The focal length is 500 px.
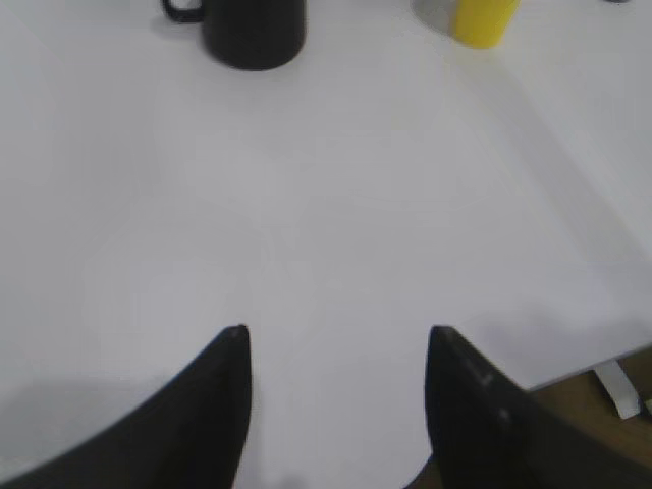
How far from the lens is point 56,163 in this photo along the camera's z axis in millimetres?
354

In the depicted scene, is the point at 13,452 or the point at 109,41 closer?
the point at 13,452

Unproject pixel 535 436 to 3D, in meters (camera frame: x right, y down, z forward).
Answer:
(0.030, 0.030, 0.073)

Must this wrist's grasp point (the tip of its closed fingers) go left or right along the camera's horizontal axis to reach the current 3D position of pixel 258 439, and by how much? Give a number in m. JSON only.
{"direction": "left", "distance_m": 0.038}

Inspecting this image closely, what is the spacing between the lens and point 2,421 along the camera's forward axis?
25.8 cm

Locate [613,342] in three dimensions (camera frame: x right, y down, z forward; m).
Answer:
(0.175, 0.070, 0.308)

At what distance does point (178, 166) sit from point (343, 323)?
0.165m

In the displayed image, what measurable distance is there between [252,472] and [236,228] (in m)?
0.148

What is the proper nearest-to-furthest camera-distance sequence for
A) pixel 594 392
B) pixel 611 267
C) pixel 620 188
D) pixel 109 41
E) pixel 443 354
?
pixel 443 354
pixel 594 392
pixel 611 267
pixel 620 188
pixel 109 41

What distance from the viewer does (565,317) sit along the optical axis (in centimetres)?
31.5

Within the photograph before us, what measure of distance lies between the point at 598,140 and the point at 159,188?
1.121 ft

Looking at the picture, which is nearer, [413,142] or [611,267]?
[611,267]

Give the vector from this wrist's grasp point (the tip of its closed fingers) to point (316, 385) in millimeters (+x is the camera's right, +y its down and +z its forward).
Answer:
(-8, 53, 160)

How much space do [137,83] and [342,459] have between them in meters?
0.321

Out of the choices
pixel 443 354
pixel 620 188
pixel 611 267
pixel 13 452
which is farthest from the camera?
pixel 620 188

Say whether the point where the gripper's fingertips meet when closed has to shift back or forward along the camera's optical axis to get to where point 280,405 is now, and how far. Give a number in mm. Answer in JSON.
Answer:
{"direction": "forward", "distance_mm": 153}

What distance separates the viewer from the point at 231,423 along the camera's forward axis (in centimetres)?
10.1

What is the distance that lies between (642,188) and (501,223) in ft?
0.394

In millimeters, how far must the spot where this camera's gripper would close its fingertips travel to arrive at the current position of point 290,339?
178

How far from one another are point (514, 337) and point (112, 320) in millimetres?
239

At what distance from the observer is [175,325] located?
0.294 meters

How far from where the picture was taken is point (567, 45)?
18.69 inches

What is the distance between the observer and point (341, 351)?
0.292 metres

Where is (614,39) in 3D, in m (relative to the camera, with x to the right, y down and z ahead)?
(0.277, -0.181, 0.486)

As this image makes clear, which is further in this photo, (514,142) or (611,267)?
(514,142)

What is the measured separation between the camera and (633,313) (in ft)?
1.049

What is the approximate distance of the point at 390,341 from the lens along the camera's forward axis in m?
0.297
